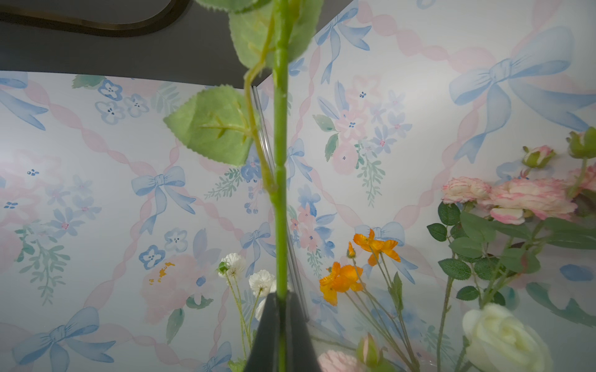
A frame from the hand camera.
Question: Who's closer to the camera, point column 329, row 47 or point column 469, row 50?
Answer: point column 469, row 50

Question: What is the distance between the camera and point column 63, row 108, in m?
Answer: approx. 0.512 m

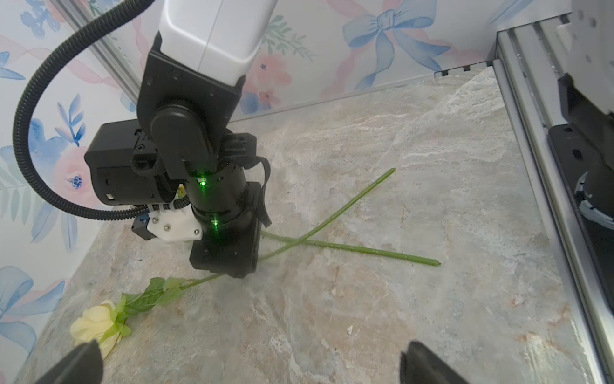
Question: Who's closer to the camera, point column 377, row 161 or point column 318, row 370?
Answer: point column 318, row 370

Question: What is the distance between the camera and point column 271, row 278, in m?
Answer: approx. 0.414 m

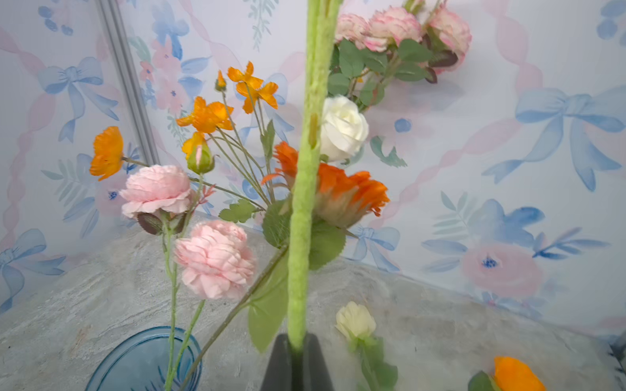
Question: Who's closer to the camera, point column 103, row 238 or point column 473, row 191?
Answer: point column 473, row 191

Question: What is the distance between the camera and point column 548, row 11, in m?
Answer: approx. 0.399 m

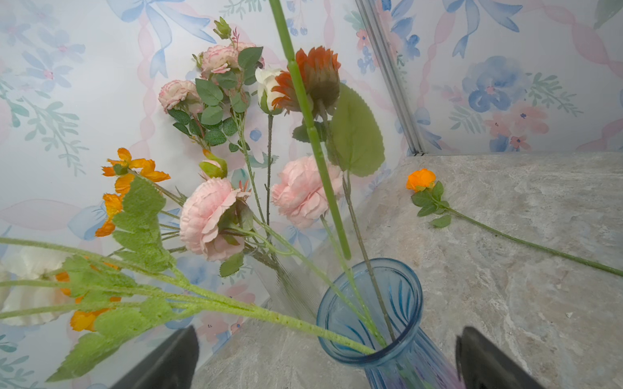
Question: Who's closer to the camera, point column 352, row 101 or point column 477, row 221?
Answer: point column 352, row 101

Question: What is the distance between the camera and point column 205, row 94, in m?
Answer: approx. 0.489 m

